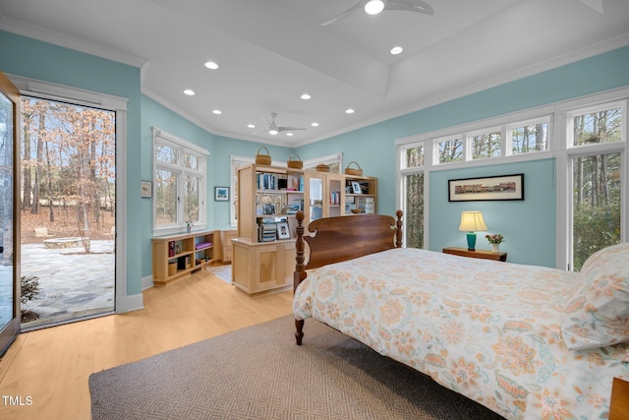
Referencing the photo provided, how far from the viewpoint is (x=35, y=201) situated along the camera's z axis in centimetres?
272

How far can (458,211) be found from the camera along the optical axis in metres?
3.97

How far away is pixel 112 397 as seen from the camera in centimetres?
170

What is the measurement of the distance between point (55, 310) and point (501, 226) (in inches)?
216

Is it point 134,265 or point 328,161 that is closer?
point 134,265

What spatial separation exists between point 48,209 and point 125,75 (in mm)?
1711

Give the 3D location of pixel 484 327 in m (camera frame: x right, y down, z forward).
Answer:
(0.78, 0.54, 1.21)

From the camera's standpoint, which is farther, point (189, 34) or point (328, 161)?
point (328, 161)

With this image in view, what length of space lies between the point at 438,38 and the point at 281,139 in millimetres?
4245

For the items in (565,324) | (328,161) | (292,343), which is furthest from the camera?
(328,161)

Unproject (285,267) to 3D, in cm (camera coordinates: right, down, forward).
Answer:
(-45, 89, 408)

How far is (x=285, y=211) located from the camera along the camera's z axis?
4.26 m

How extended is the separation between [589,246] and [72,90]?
602cm

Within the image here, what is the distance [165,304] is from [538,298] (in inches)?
148

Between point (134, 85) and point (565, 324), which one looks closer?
point (565, 324)

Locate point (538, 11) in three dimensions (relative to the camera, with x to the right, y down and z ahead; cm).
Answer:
(223, -198, 262)

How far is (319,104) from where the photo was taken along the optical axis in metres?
4.47

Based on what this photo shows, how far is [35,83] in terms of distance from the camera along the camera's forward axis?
2602 millimetres

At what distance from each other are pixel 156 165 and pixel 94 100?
4.95 ft

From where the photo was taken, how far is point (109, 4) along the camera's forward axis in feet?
7.55

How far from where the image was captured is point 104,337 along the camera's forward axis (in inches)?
99.0

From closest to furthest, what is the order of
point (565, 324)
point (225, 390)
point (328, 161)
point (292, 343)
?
point (565, 324)
point (225, 390)
point (292, 343)
point (328, 161)

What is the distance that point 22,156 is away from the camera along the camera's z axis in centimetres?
266
